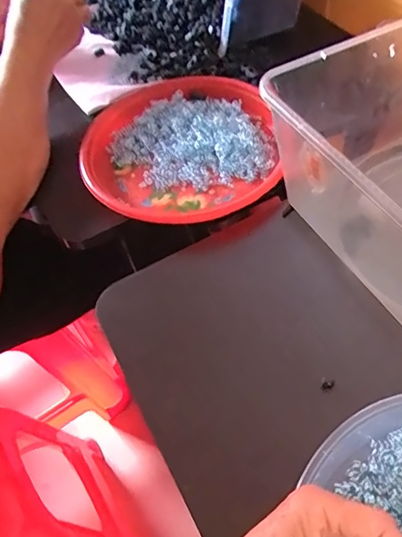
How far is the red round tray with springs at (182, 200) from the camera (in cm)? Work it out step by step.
Edge pixels: (78, 159), (279, 159)
True size: about 23.6 cm
Apparent size = 279 - 78 = 201 px
Focal length: about 470 px
Depth = focal length * true size / apparent size = 470 * 23.6 / 201 = 55.2 cm
